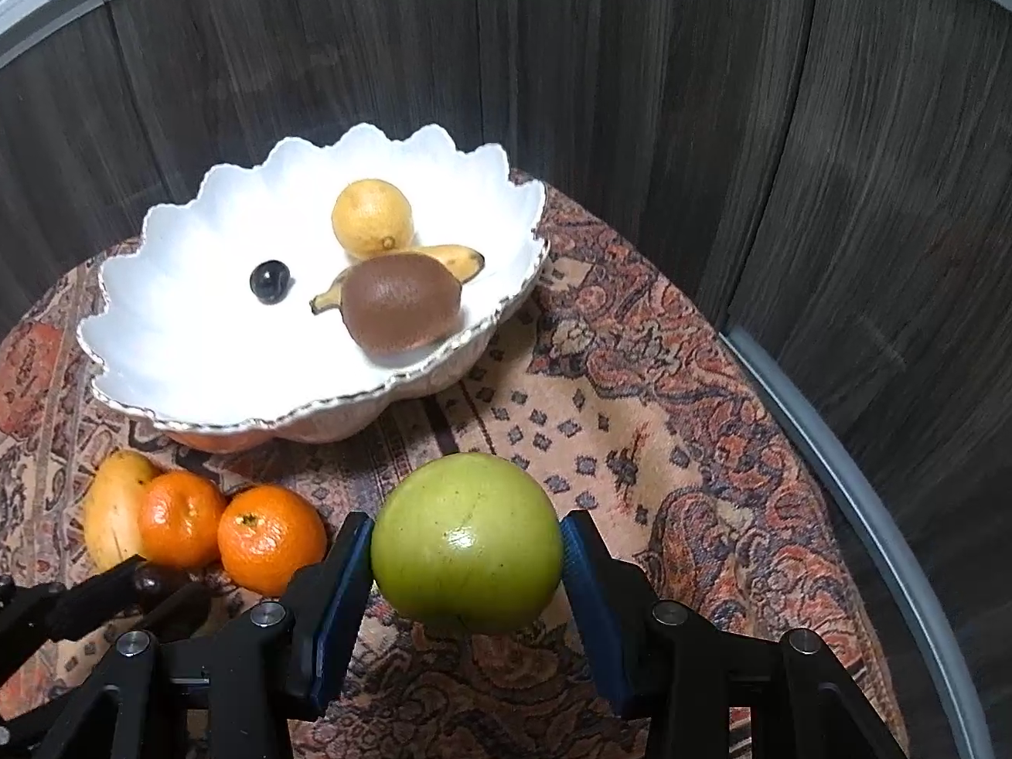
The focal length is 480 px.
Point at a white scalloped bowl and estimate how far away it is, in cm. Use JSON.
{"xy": [230, 372], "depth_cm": 26.1}
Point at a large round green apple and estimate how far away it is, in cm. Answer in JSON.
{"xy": [466, 542], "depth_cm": 9.9}
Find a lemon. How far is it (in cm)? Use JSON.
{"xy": [372, 215], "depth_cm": 27.4}
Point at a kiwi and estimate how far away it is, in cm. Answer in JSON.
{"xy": [402, 298], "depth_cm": 22.5}
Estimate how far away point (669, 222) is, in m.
0.363
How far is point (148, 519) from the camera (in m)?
0.171
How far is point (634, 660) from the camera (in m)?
0.066
